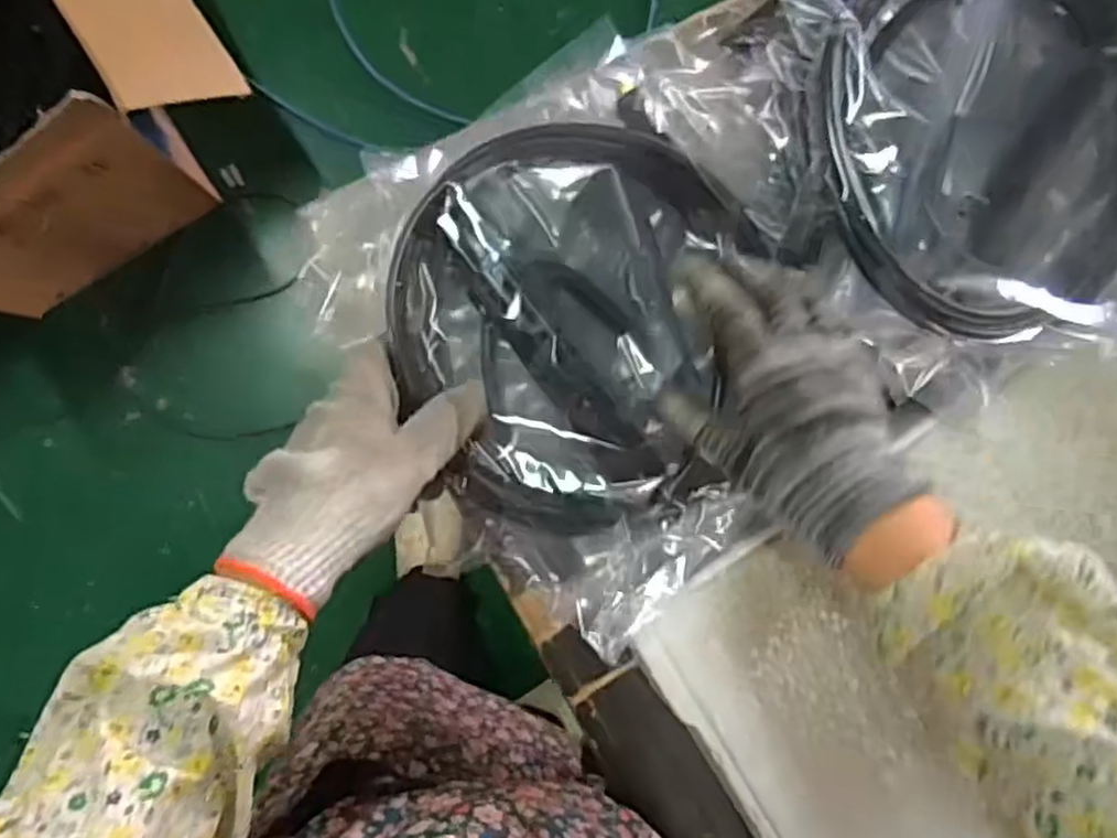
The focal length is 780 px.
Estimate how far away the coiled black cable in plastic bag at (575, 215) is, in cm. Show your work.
Endpoints: (607, 24), (607, 660)
True size ≈ 37.7 cm
Size in pixels = 660 - 24 = 636 px
Depth = focal length × true size / size in pixels = 780 × 37.7 / 636 = 46.2 cm
